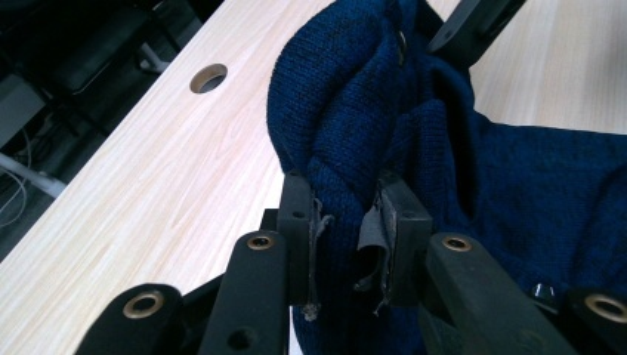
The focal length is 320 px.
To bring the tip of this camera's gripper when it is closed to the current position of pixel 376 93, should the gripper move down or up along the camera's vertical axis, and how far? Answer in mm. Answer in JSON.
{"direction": "up", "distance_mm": 32}

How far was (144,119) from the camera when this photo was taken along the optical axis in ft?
1.256

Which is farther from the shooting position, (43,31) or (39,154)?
(39,154)

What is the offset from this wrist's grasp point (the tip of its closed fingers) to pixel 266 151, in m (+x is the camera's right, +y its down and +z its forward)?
(-0.053, -0.032, 0.182)

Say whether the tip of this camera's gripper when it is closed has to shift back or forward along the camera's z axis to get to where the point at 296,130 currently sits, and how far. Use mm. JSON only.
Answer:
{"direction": "back", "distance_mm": 23}

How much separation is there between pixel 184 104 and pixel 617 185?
1.275 feet

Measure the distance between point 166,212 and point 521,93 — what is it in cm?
31.7

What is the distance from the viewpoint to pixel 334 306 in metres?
0.088

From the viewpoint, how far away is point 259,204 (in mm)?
266

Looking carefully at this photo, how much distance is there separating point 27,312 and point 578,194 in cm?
43.0

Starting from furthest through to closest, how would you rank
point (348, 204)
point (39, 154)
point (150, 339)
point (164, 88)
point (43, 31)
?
point (39, 154) > point (43, 31) > point (164, 88) > point (348, 204) > point (150, 339)

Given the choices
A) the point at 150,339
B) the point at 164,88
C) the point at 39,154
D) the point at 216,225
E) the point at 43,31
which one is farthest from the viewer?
the point at 39,154

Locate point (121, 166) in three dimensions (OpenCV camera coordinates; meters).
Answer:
(-0.209, -0.012, 0.348)

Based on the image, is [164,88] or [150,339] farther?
[164,88]

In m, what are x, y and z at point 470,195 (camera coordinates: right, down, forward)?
(0.088, 0.010, 0.178)

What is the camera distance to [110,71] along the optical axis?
105.5 centimetres

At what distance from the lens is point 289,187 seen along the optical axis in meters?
0.090

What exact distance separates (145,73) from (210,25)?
5.134 ft

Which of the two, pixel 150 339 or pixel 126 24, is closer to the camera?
pixel 150 339

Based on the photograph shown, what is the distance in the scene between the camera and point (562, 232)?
0.181 m

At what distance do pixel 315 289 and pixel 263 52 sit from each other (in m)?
0.351

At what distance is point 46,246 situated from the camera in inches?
12.44

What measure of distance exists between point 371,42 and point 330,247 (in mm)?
65

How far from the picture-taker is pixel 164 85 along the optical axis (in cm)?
40.9

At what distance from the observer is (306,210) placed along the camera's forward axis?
7.9cm

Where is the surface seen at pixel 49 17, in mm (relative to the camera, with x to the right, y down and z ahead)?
(-856, -521, 1034)

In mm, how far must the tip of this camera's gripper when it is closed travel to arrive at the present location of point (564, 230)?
152
